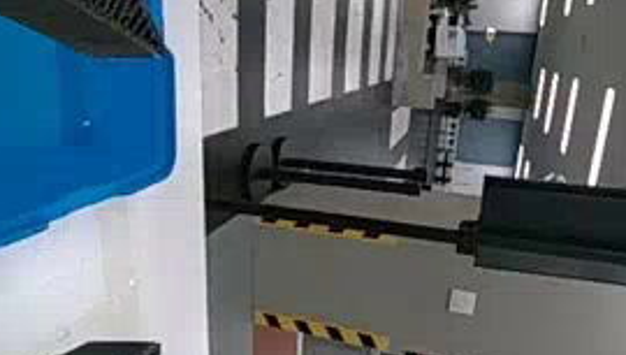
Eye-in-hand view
- nearer of pixel x=566, y=226 and pixel x=388, y=35: Pixel x=566, y=226
- depth reading for pixel x=47, y=279: 0.47 m
- pixel x=38, y=209 distance to camera: 0.36 m
- closer: pixel x=38, y=140 or pixel x=318, y=89: Pixel x=38, y=140
- distance camera to pixel x=244, y=82: 2.49 m
- est. distance pixel x=318, y=89 to pixel x=38, y=209: 3.32 m
